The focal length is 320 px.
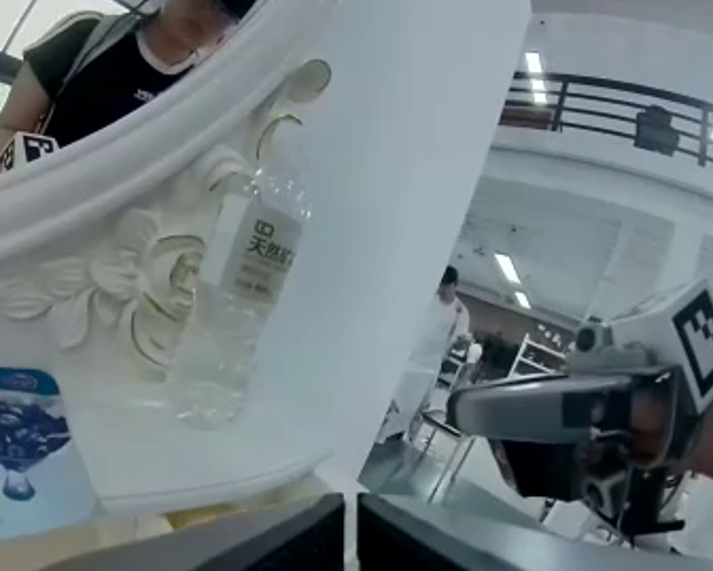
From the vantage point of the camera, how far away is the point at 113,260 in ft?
0.657

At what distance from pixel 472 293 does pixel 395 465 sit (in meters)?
3.002

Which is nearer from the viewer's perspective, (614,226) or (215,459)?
(215,459)

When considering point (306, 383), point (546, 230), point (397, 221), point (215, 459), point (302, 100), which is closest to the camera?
point (215, 459)

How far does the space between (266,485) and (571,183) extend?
2.950 m

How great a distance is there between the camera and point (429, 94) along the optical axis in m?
0.521

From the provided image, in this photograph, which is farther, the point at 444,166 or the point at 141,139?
the point at 444,166

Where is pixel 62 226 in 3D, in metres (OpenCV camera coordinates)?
(-0.180, -0.044, 0.158)

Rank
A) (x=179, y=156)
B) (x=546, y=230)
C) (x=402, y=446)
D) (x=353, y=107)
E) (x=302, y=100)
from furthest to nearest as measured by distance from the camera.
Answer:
(x=546, y=230) > (x=402, y=446) > (x=353, y=107) > (x=302, y=100) > (x=179, y=156)

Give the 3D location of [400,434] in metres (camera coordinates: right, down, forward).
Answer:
(0.363, 1.207, 2.424)

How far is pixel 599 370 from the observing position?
0.604 feet

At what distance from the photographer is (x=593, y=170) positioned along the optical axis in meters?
2.241

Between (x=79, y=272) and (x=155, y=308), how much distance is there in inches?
2.40

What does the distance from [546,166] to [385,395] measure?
2611mm

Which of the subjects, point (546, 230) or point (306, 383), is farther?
point (546, 230)

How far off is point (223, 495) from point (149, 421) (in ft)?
0.260

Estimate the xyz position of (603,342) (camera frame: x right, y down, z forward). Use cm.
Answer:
(17.3, 3.5, 19.1)

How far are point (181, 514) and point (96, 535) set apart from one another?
0.074 m

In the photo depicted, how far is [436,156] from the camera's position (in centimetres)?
60.3

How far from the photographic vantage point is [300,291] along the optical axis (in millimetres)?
431

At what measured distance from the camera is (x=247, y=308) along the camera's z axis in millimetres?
212

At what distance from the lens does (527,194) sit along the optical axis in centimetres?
273.3

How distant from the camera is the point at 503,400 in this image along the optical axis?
159 millimetres
